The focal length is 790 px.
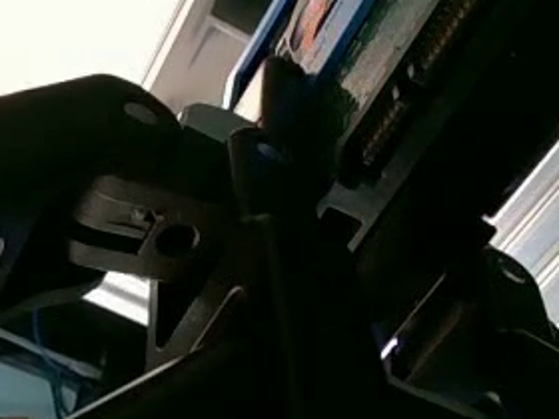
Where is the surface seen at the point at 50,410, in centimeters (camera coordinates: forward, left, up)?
(158.6, 45.9, -40.2)

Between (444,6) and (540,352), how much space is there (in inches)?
2.04

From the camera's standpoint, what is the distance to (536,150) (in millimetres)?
120

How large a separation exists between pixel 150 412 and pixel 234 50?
38.7cm

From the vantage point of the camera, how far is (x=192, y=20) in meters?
0.45

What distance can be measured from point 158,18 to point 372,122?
1.158ft

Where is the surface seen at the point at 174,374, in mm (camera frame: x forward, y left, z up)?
(82, 11, -17)

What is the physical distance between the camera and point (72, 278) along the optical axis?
108mm

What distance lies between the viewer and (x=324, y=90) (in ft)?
0.50

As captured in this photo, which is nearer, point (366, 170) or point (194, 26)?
point (366, 170)

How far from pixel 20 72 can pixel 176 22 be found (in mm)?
102

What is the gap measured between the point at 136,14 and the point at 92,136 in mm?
367

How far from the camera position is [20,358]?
151.0cm

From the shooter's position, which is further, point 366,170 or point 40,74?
point 40,74

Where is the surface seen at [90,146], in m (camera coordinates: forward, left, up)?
(0.105, 0.025, 0.008)

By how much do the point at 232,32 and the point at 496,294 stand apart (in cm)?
31.4

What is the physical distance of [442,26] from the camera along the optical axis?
0.12 m

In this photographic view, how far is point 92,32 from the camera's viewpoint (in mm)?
461

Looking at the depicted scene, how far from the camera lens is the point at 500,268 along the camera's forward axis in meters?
0.13

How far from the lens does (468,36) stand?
0.12 meters
